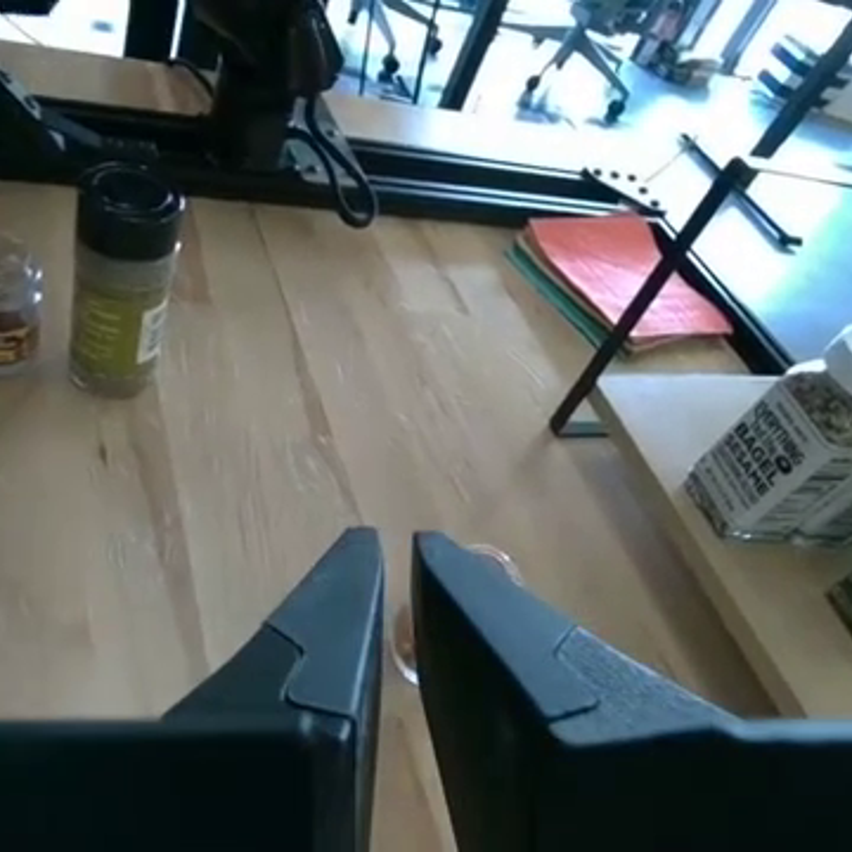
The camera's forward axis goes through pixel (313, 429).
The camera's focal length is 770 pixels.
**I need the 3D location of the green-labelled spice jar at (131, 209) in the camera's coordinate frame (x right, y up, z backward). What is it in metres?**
-0.081, 0.092, -0.319

